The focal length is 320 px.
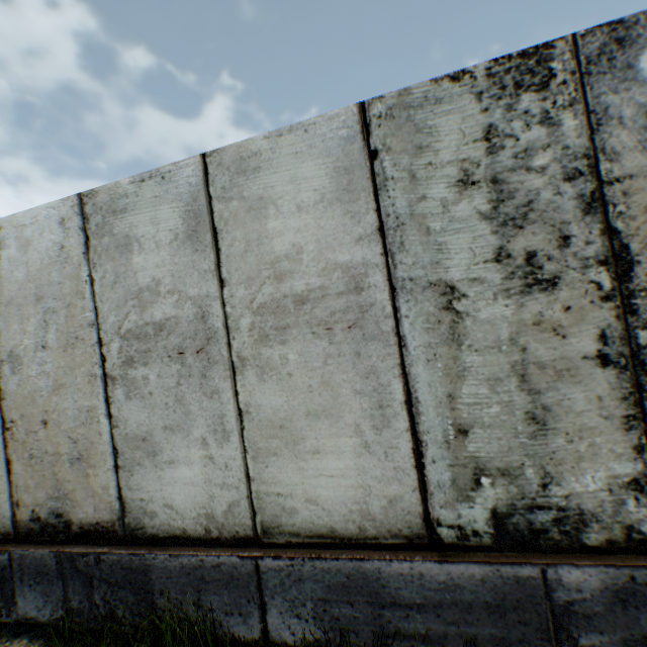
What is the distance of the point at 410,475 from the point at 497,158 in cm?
206

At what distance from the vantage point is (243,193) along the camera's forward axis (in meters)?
2.38

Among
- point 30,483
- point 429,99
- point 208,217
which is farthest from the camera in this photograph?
point 30,483

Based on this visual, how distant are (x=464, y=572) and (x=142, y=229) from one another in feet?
10.9

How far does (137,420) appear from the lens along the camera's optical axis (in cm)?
262

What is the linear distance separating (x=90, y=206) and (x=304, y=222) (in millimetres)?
1914

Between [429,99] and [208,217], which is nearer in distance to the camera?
[429,99]

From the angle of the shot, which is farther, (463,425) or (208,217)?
(208,217)

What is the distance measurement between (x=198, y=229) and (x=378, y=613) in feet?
9.66

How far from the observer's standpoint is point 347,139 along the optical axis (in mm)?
2191

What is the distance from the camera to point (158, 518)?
2.58m

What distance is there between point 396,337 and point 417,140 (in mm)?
1275

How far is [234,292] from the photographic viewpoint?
2.40 meters

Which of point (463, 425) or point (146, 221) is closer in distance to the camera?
point (463, 425)

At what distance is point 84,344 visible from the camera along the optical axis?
2.75m

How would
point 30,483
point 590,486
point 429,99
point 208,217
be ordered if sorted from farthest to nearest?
point 30,483
point 208,217
point 429,99
point 590,486

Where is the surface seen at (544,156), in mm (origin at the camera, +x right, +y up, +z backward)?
(1300, 985, -1904)

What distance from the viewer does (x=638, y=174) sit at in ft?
5.88

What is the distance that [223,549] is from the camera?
7.93 feet

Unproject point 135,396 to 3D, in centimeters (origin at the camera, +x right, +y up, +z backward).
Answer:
(-152, -59, -262)

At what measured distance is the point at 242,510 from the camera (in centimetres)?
239

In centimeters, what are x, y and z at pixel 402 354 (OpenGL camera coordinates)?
(52, -20, -211)

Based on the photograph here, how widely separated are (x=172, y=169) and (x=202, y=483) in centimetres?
245
